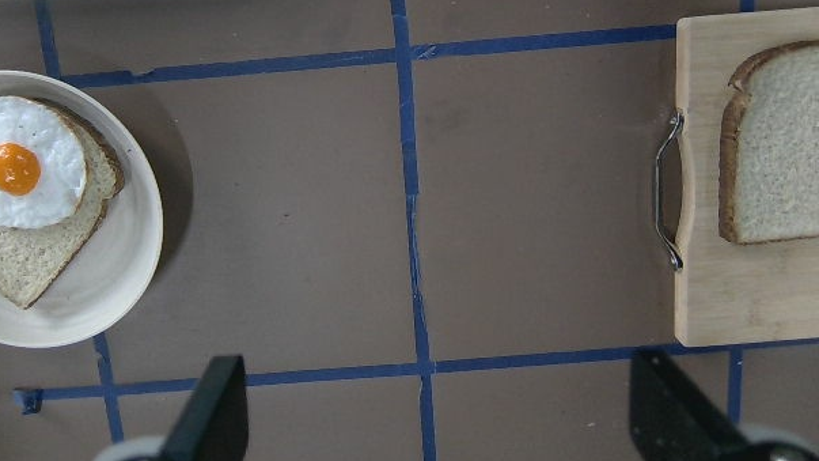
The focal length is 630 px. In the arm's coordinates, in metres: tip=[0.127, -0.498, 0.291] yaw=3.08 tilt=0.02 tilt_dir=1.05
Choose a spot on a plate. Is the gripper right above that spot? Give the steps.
Plate: at (107, 275)
Going straight down, the gripper lands at: (407, 167)
Gap right in the image ≈ -0.222 m
Gap up in the image ≈ -0.076 m
Image right, in the arm's axes = (cos(yaw), sin(yaw)) = (cos(3.08), sin(3.08)) = (-0.998, 0.062)
Image up, in the arm's axes = (-sin(yaw), cos(yaw)) = (-0.062, -0.998)
Move = gap right * image right + gap up * image up = -0.222 * (-0.998, 0.062) + (-0.076) * (-0.062, -0.998) = (0.226, 0.062) m
Target = tip + move = (0.127, -0.498) + (0.226, 0.062) = (0.353, -0.436) m
Distance to move = sqrt(0.226^2 + 0.062^2) = 0.234 m
Lined up (within 0.02 m)? 0.234 >= 0.02, so no
